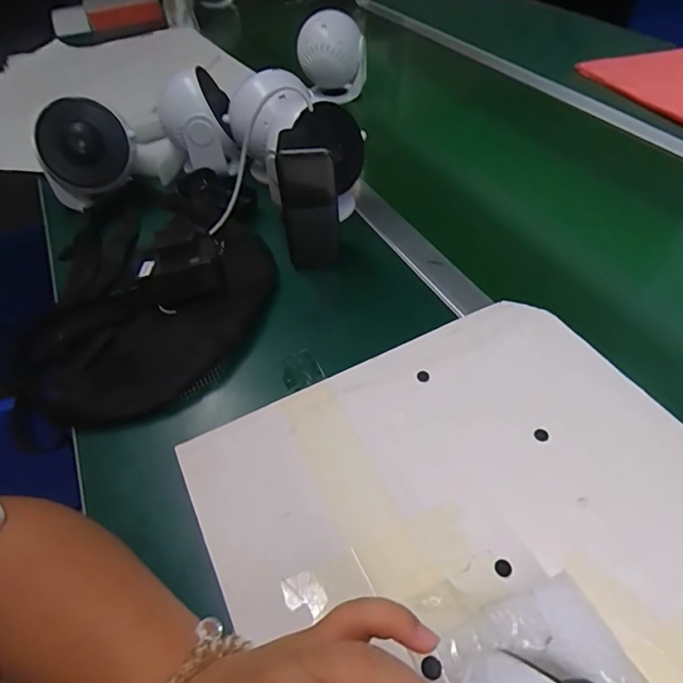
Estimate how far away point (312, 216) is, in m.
0.47
